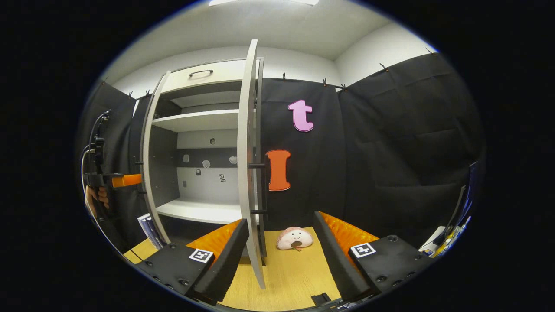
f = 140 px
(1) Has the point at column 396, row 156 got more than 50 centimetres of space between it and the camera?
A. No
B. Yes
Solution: A. No
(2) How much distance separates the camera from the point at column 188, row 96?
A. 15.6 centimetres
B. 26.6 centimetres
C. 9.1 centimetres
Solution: B. 26.6 centimetres
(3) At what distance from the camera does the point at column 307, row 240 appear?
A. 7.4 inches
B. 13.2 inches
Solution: B. 13.2 inches
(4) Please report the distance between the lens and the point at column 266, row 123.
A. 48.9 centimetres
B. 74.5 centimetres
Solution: A. 48.9 centimetres
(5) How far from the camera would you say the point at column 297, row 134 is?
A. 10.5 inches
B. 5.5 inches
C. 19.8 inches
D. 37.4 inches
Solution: C. 19.8 inches
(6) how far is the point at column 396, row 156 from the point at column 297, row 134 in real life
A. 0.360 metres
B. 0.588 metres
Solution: A. 0.360 metres
